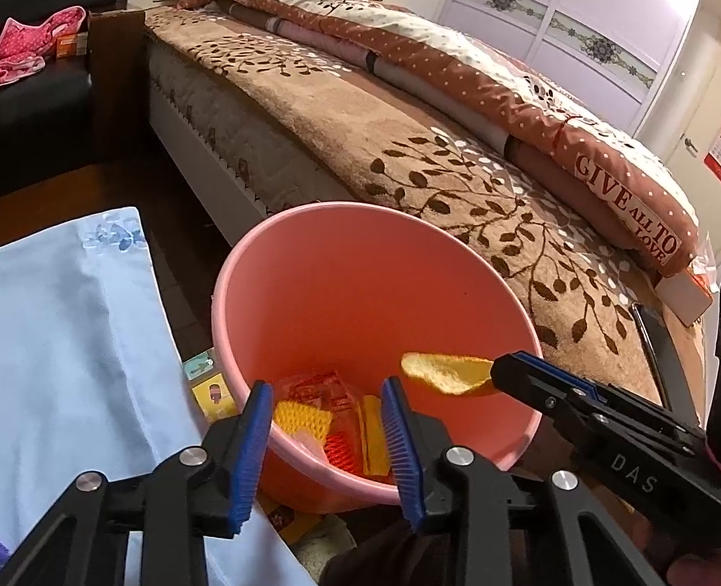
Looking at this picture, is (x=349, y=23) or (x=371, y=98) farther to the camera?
(x=349, y=23)

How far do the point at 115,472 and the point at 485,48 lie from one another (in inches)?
29.74

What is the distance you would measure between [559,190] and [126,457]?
568 millimetres

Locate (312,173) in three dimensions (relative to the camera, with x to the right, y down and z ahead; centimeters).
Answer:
(-6.2, -15.9, 45.7)

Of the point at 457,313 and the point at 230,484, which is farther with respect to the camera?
the point at 457,313

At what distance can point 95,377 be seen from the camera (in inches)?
6.31

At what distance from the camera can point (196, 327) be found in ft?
2.429

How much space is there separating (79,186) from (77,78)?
0.365 meters

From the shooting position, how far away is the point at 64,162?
83.4cm

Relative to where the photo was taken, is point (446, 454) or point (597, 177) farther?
point (597, 177)

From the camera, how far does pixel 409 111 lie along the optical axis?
507 mm

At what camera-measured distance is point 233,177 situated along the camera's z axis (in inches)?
25.42

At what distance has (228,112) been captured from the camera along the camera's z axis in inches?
22.75

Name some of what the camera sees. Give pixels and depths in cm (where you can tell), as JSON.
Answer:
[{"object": "black armchair", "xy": [27, 74]}, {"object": "bed", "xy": [384, 109], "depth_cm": 49.0}, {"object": "light blue cloth", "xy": [33, 355], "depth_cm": 14.9}]

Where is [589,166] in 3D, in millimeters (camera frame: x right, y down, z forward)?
(300, -161, 378)

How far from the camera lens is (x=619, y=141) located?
0.397 m

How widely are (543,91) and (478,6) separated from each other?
2.395m

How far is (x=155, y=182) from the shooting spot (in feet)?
3.205
